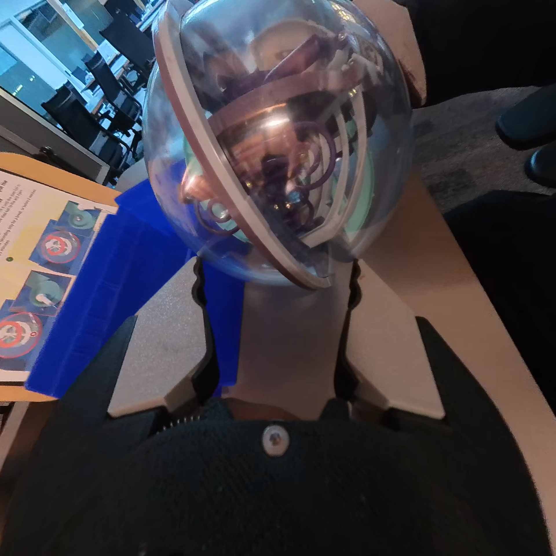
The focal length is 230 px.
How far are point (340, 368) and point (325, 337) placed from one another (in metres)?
0.154

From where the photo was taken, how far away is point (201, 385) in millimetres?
70

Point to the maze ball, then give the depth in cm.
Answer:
(270,135), 8.1 cm

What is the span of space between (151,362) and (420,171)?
1.395 meters

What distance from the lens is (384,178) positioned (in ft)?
0.318

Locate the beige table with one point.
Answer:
[457, 307]

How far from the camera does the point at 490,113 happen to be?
1087 mm

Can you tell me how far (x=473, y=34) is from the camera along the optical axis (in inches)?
7.63

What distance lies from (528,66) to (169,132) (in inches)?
12.70

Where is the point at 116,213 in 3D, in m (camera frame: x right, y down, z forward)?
(-0.257, -0.102, 0.371)

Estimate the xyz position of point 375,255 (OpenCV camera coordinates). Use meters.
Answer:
(0.097, -0.022, 0.234)

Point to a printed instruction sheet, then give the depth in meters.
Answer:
[29, 270], 0.316 meters

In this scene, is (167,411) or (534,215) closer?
(167,411)

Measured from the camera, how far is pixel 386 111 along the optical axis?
91mm

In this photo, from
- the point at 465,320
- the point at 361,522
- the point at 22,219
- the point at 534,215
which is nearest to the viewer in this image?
the point at 361,522

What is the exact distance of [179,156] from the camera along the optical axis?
0.088m

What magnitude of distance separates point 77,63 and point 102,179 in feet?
21.302

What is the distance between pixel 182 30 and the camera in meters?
0.079

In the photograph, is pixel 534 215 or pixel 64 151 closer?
pixel 534 215

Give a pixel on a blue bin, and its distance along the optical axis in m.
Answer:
(120,285), 0.347 m

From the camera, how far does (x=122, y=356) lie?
0.237 feet
